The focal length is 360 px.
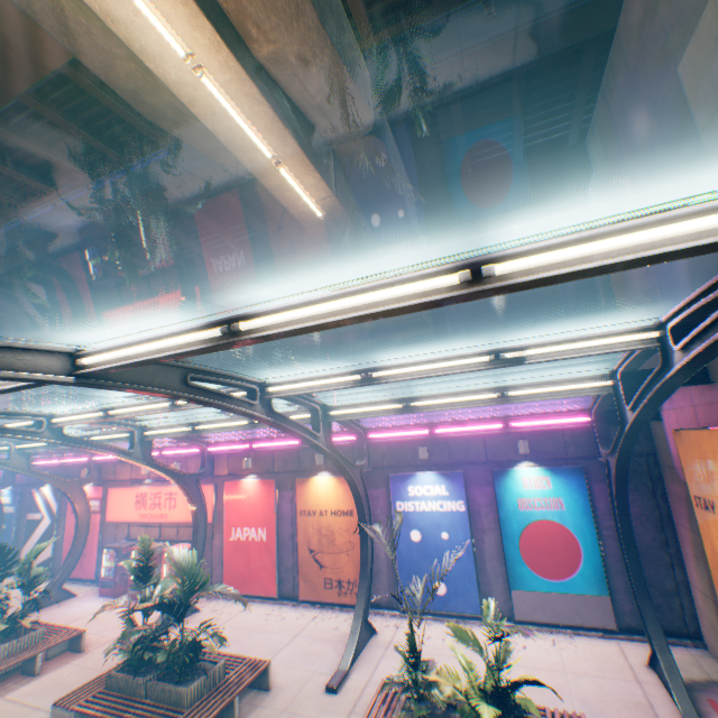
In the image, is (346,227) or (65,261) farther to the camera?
(65,261)

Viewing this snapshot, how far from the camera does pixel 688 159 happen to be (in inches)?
264

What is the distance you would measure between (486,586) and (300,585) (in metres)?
6.73

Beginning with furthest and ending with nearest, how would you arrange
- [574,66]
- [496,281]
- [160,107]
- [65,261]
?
[65,261] → [574,66] → [160,107] → [496,281]

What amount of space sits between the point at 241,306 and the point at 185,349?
68.9 feet

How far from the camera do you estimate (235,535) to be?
15.0 metres

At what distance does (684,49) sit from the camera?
20.7ft

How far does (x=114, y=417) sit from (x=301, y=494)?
24.5ft

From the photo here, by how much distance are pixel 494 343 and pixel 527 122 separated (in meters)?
22.7

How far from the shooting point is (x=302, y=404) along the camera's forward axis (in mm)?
9406

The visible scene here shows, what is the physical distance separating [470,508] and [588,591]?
3.71m

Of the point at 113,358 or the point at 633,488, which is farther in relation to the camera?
the point at 633,488

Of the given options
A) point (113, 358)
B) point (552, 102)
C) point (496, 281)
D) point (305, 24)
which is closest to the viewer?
point (496, 281)

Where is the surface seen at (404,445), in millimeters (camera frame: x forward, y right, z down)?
(13141, 1663, 3182)

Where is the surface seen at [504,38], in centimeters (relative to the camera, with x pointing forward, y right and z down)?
(1012, 409, -903)

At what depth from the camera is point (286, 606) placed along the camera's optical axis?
44.0ft

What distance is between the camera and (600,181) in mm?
11227

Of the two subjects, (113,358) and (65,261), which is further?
(65,261)

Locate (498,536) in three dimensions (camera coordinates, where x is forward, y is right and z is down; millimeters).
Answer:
(11516, 4480, 5704)

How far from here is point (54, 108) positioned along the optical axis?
10102 millimetres

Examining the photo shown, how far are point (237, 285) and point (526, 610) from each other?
17.4 meters

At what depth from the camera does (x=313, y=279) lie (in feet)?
70.0

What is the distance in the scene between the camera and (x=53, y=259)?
688 inches
